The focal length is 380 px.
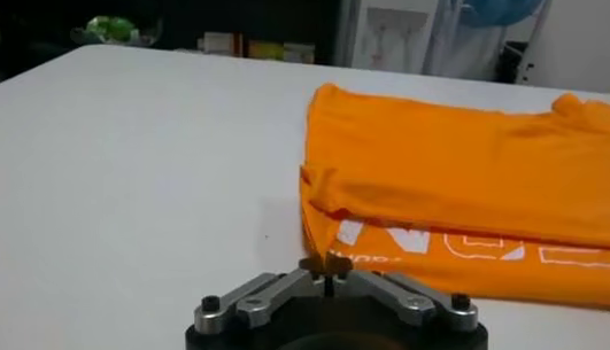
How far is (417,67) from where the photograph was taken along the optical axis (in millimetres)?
1563

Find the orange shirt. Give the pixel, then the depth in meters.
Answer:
(487, 188), 0.319 meters

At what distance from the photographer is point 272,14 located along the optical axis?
5.811 ft

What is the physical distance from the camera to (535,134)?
0.432 m

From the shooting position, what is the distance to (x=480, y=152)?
1.245 ft

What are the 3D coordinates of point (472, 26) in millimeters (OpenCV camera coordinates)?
(810, -715, 1805)

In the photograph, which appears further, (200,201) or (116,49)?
(116,49)

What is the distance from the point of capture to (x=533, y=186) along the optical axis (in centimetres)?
33.0

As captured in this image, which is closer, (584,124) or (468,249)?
(468,249)

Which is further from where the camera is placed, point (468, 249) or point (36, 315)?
point (468, 249)

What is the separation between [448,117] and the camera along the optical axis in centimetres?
44.7

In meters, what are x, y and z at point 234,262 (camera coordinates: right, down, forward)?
(-0.042, 0.052, 0.225)

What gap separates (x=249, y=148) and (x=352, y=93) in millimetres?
185

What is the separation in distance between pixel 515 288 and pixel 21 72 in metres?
2.042

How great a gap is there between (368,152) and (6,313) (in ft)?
0.934

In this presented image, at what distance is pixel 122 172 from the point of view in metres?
0.294

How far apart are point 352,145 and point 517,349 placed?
0.221 m

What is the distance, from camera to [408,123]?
424 mm
